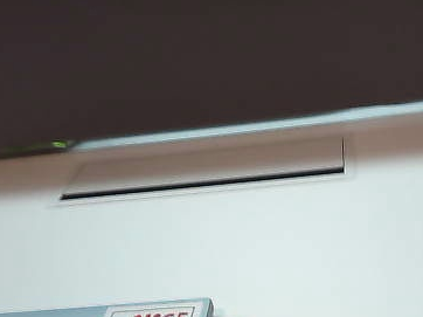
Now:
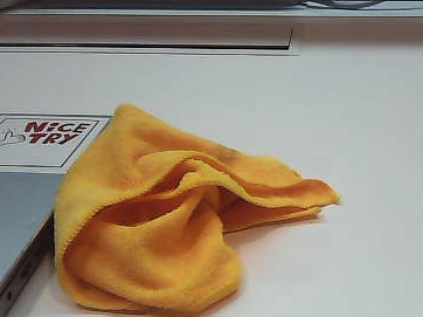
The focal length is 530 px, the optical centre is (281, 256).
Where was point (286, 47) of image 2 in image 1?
[342, 168]
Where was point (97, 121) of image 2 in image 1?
[193, 307]
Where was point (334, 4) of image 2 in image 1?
[377, 101]
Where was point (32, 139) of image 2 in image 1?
out of view
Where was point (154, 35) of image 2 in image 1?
[215, 166]
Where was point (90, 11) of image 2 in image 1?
[150, 139]
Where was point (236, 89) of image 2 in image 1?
[304, 234]
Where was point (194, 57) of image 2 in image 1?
[257, 193]
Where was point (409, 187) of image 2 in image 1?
out of view
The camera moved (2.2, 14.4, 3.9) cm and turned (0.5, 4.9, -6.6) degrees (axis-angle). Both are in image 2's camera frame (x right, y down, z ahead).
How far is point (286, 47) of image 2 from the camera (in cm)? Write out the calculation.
In image 1: (342, 168)
Lens distortion: small
Without the rotation = (342, 168) rotated by (-0.5, -4.9, 6.6) degrees = (306, 178)
Shift in y = 178 - 47 = 131 px
Pixels from centre = 178 - 256 = -78 px
Depth = (focal length * move down - pixels from centre * move ahead) / shift = (530 * 14.4 - (-78) * 3.9) / 131 = (7632 - (-304.2)) / 131 = 7936.2 / 131 = 60.6 cm
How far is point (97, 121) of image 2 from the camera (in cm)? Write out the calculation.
In image 1: (193, 307)
Lens distortion: small
Without the rotation = (193, 307) rotated by (-0.5, -4.9, 6.6) degrees = (140, 299)
Shift in y = 299 - 121 = 178 px
Pixels from centre = 299 - 256 = 43 px
Depth = (focal length * move down - pixels from centre * move ahead) / shift = (530 * 14.4 - 43 * 3.9) / 178 = (7632 - 167.7) / 178 = 7464.3 / 178 = 41.9 cm
